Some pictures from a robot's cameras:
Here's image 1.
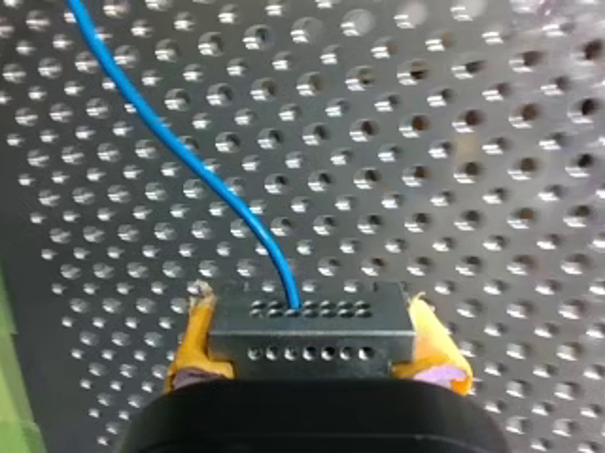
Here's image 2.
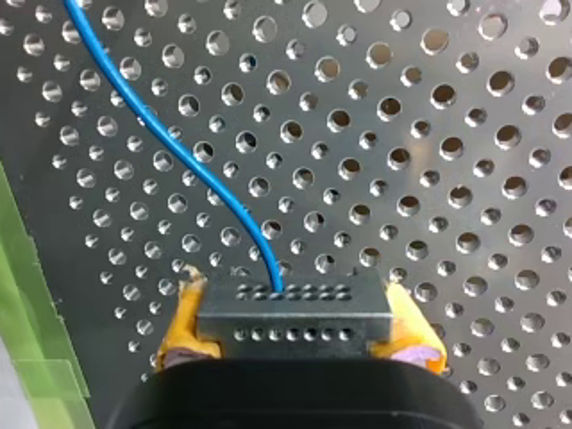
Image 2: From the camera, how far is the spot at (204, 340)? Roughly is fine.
11 cm
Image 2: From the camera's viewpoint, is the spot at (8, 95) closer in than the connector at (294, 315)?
no
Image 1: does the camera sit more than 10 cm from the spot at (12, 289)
yes
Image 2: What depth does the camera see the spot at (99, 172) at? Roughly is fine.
25 cm
